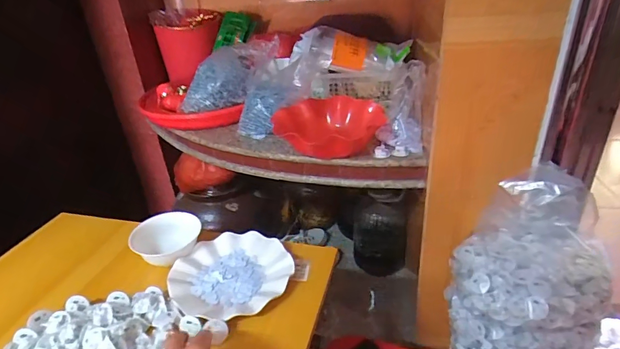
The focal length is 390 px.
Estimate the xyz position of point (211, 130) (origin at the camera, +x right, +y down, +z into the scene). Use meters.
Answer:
(-0.238, -0.107, 0.953)

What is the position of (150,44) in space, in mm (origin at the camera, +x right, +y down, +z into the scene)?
(-481, -393, 1184)

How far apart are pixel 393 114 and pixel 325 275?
1.246 ft

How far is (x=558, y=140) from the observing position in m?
0.650

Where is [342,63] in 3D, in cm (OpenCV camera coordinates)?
(7.6, -25.8, 91.0)

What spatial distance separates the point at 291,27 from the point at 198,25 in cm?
32.9

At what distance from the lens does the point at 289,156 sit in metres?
0.809

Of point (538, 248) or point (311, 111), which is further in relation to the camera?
point (311, 111)

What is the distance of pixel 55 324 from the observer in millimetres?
527

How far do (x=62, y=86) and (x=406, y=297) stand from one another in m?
1.159

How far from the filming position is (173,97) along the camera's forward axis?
1035mm

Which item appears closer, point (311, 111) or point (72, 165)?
point (311, 111)

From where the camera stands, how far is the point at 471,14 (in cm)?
56.6

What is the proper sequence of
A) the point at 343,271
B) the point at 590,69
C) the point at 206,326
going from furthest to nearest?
the point at 343,271
the point at 590,69
the point at 206,326

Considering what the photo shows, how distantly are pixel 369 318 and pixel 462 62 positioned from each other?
756mm

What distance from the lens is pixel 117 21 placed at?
1036mm

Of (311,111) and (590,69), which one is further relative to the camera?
(311,111)

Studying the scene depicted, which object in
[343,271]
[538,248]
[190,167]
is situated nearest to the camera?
[538,248]

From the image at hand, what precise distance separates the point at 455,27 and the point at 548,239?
15.36 inches

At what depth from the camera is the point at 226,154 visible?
0.878m

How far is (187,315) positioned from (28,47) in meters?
0.910

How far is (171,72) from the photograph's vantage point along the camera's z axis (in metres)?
1.262

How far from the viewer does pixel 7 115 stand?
117.0 centimetres
